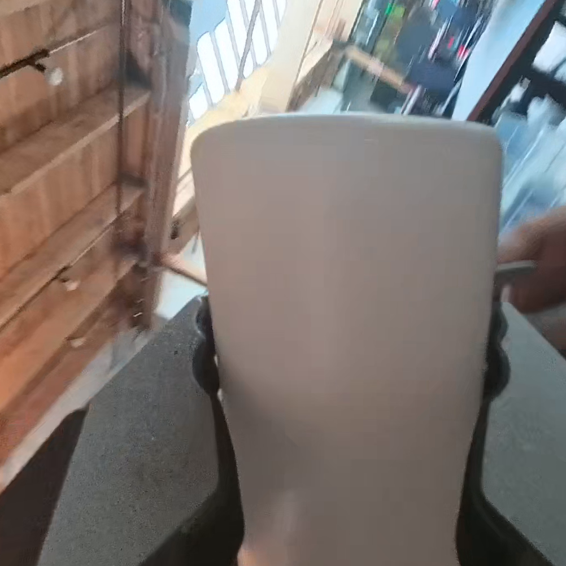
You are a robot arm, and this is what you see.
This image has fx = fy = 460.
The scene depth at the point at (x=523, y=144) is 52.7 cm.
In this image, the point at (x=177, y=31) is behind the point at (x=361, y=546) by roughly 386.2 cm.
Seen from the camera, the point at (x=507, y=22) lies further off than the point at (x=95, y=552) by about 180.3 cm.
The depth of the point at (x=55, y=451) is 8.4 cm.
The Euclidean distance from the point at (x=523, y=144) to the point at (x=55, y=451) measures 58.5 cm.
